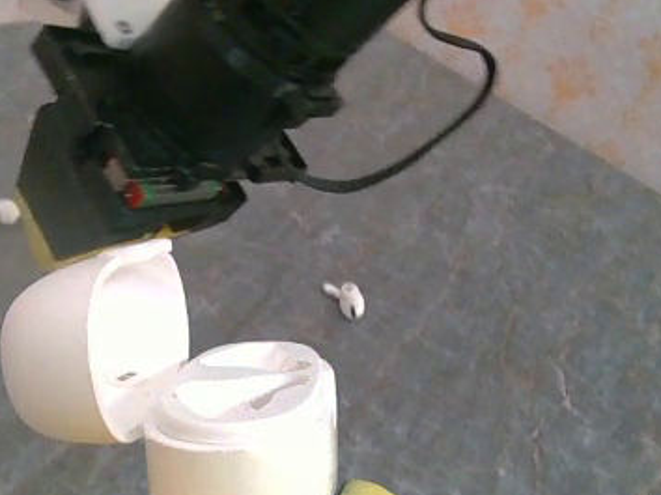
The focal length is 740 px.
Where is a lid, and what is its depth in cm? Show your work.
Pixel: (94, 339)
Endpoints: (77, 263), (119, 442)
Size in the image = sqrt((119 - 77)^2 + (442 - 263)^2) = 184 px
Actual size ≈ 2.0 cm
Distance from the camera = focal length * actual size / size in the image = 740 * 2.0 / 184 = 8.0 cm
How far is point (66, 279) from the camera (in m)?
0.081
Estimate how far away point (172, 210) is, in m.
0.249
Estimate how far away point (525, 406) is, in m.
0.441
